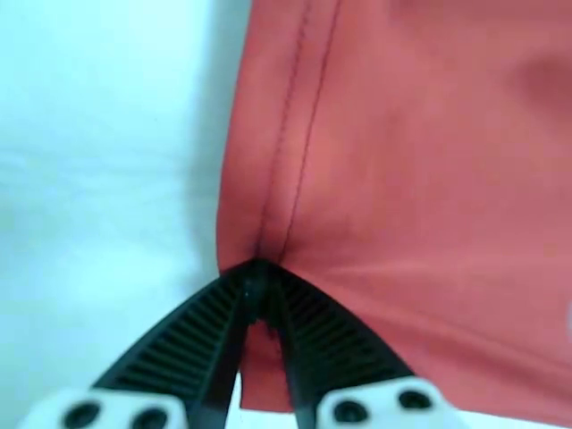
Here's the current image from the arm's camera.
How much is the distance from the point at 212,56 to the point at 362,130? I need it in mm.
about 45 millimeters
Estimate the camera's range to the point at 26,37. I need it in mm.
about 103 millimeters
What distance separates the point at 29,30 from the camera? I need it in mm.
about 103 millimeters
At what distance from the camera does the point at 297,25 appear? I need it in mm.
about 104 millimeters
